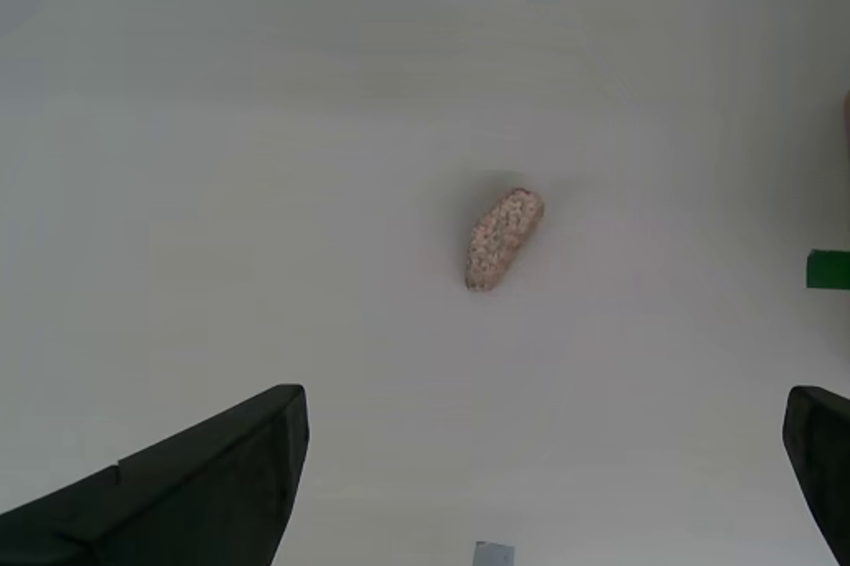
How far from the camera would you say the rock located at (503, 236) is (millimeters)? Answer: About 383 mm
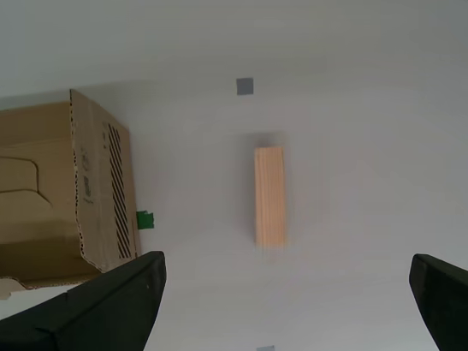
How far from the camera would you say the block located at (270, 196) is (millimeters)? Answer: About 404 mm
